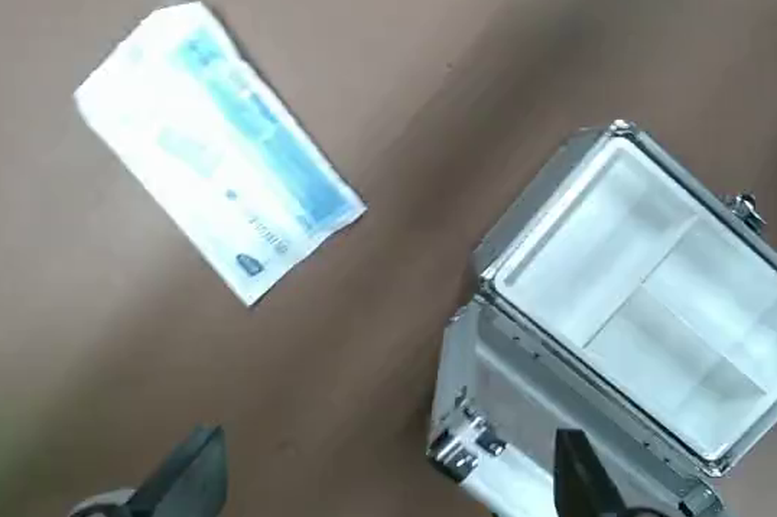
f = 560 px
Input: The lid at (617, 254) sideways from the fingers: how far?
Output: Right 159 mm
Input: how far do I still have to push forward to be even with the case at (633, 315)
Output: Roughly 299 mm
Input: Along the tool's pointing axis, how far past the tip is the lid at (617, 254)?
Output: Roughly 298 mm
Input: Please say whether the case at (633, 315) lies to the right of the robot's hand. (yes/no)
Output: Yes
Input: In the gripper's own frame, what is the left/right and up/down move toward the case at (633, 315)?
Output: Right 174 mm and down 36 mm
